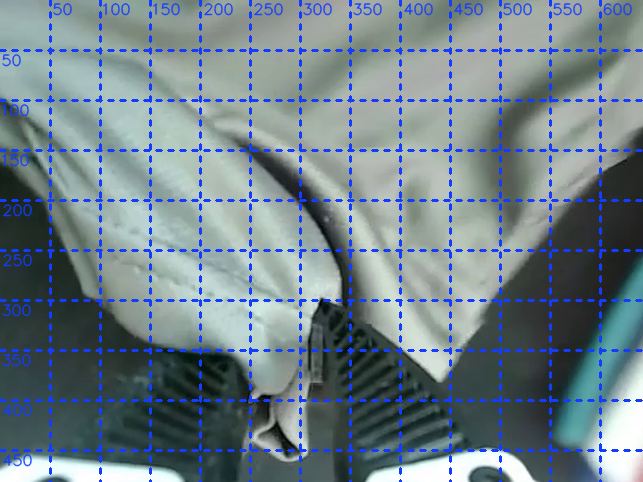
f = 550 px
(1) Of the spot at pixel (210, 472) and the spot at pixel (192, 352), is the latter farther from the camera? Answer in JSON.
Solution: {"result": true}
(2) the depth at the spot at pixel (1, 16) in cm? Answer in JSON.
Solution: {"result_cm": 12.3}
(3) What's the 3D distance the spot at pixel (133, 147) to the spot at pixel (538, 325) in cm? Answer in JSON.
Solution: {"result_cm": 13.6}
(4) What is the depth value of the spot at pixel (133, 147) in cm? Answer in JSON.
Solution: {"result_cm": 12.0}
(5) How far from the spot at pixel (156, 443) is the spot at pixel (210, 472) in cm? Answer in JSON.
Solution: {"result_cm": 1.0}
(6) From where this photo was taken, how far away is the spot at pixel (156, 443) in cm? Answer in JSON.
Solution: {"result_cm": 8.6}
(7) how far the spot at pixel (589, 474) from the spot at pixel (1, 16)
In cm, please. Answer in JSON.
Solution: {"result_cm": 21.8}
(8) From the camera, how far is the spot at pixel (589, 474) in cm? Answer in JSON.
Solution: {"result_cm": 19.0}
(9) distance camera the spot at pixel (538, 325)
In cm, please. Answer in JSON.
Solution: {"result_cm": 18.1}
